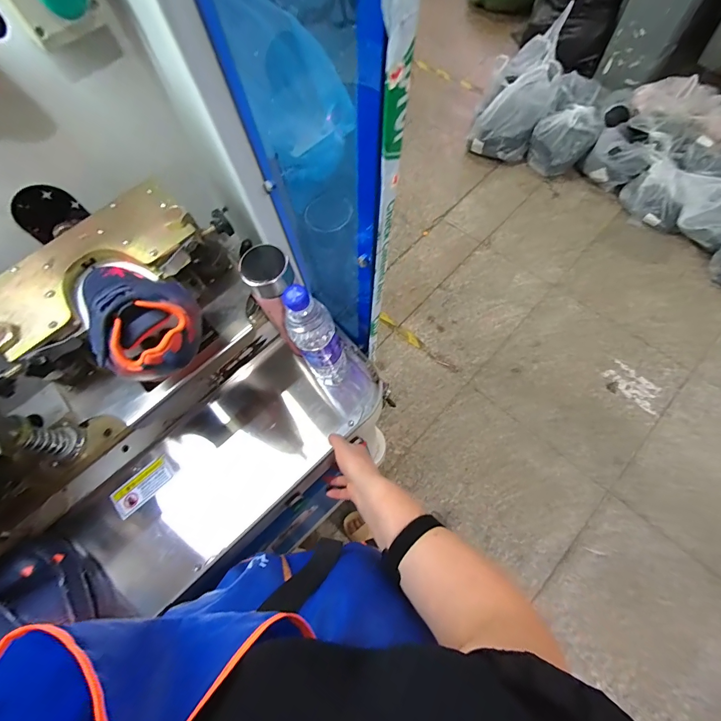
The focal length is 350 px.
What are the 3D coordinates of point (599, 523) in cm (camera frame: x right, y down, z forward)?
(81.7, 56.0, 118.4)

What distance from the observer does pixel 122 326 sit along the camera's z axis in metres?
0.387

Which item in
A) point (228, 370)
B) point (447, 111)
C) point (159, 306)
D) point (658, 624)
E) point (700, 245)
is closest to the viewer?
point (159, 306)

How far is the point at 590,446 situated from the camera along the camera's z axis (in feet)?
4.213

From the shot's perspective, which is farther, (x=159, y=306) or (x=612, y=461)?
(x=612, y=461)

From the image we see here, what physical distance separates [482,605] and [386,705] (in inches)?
6.68

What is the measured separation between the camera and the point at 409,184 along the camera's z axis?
1811mm

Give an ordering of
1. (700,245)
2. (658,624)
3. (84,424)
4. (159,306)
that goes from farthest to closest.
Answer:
(700,245) > (658,624) > (84,424) > (159,306)

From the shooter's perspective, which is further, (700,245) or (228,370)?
(700,245)

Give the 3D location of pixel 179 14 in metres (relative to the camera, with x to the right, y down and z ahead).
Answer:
(-0.130, -0.248, 0.256)

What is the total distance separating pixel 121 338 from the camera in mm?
386

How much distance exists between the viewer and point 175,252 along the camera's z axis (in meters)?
0.452

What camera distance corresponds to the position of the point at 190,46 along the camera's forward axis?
0.272 meters

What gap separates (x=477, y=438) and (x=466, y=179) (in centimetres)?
135.2

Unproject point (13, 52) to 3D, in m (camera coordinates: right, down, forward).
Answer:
(-0.358, -0.317, 0.366)

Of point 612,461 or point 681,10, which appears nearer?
point 612,461

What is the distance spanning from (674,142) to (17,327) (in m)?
2.502

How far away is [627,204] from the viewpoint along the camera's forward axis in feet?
5.501

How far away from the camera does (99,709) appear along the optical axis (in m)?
0.168

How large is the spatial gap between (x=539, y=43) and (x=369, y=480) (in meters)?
2.484

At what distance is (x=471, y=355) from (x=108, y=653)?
1407mm

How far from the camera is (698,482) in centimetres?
126.7

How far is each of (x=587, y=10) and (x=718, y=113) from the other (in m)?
0.883
